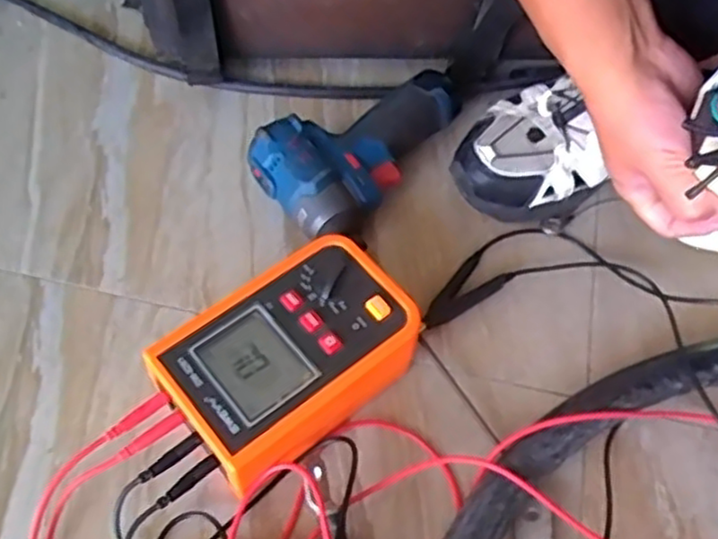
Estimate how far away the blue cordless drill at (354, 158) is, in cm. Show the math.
Endpoints: (249, 169), (459, 101)
Physical size: about 18.2 cm
Size in pixels = sqrt((459 - 249)^2 + (169 - 101)^2) = 221 px
Focal length: about 720 px
Distance from the camera = focal length * physical size / size in pixels = 720 * 18.2 / 221 = 59.3 cm
